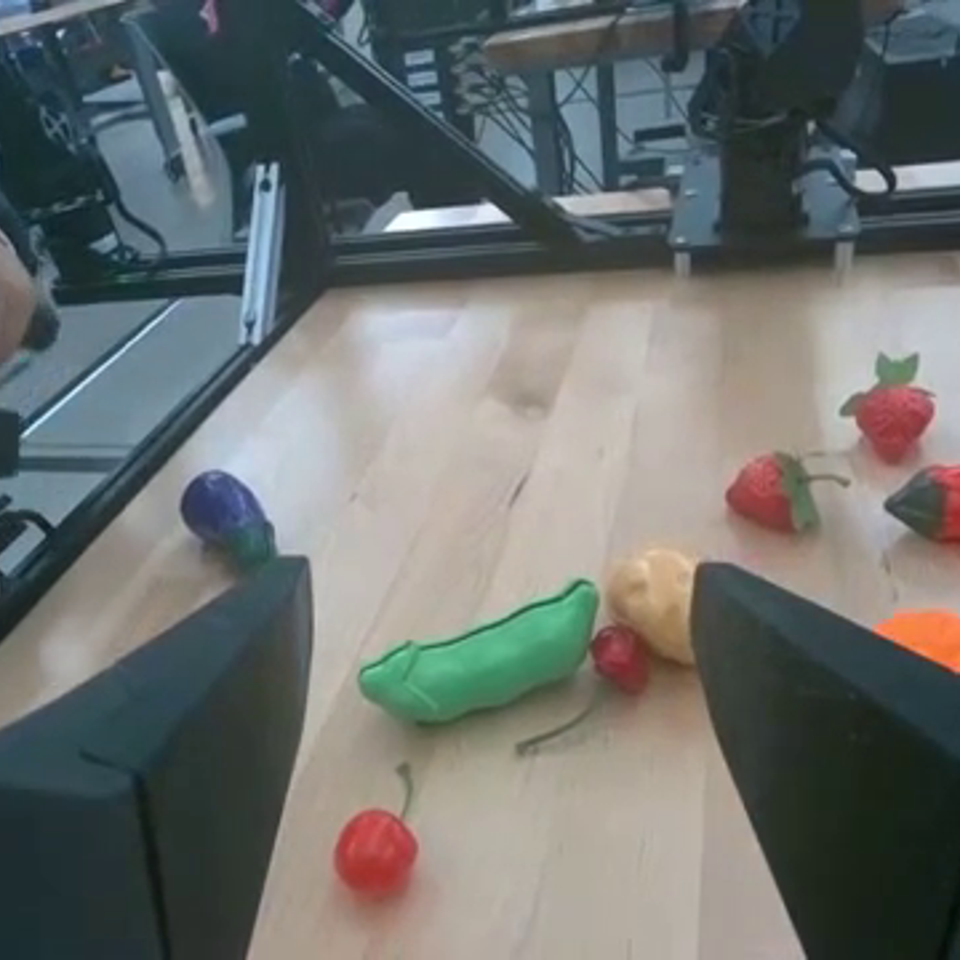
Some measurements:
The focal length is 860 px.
1. Going 200 mm along the direction the fingers point: short of the red fruit located at 894,409 still? Reply YES or NO.
YES
2. Sideways, where's the orange compared to the fingertips? A rough figure will do.
right 154 mm
3. If we only count the gripper's forward direction, how far is the orange from the fingertips? A rough figure will do.
around 136 mm
4. Horizontal alignment with the red fruit located at 894,409 requires moving which way, left or right?
right
